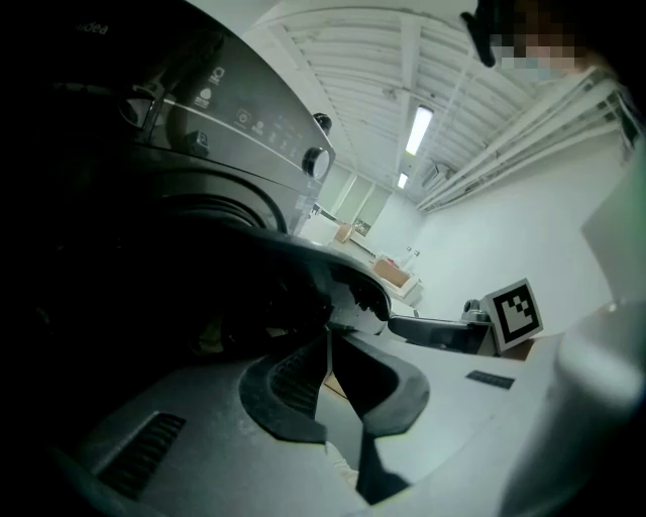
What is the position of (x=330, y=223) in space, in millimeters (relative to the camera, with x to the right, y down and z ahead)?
(110, -774, 3513)

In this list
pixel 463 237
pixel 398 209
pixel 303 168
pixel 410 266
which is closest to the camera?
pixel 303 168

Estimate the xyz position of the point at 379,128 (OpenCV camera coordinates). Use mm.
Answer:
(1090, -2633, 2494)

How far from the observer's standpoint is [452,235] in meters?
2.21

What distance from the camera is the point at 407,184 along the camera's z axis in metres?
4.32

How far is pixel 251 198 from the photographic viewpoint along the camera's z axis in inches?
8.54

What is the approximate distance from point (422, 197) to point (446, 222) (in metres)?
2.04

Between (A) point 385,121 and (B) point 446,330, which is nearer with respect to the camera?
(B) point 446,330

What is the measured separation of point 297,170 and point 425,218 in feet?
18.64

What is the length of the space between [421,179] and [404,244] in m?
2.24

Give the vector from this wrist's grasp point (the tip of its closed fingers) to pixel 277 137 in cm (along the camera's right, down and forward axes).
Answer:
(-7.7, -22.3, 6.9)

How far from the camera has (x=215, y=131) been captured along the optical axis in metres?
0.11

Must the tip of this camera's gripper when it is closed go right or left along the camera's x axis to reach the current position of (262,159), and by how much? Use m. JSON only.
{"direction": "left", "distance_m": 0.097}

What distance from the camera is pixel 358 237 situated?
5543 millimetres

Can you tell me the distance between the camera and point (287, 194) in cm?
27.9

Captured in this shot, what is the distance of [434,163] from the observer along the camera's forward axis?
243.5cm

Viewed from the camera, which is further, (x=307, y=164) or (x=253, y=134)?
(x=307, y=164)

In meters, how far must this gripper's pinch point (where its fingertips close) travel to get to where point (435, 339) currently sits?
0.14

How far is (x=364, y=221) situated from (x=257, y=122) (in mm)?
5578

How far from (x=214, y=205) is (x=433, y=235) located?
13.319 feet

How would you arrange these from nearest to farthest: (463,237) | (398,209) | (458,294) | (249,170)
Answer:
(249,170) < (458,294) < (463,237) < (398,209)

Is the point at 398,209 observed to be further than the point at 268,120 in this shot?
Yes

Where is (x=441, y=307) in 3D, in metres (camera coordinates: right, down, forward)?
(1.353, 0.596, 1.485)

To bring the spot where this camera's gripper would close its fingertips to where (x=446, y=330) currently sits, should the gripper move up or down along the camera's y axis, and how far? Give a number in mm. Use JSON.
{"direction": "down", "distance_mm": 36}

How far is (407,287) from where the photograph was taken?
218.3 centimetres

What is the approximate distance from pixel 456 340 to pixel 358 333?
0.471 ft

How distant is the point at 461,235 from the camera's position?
6.254 ft
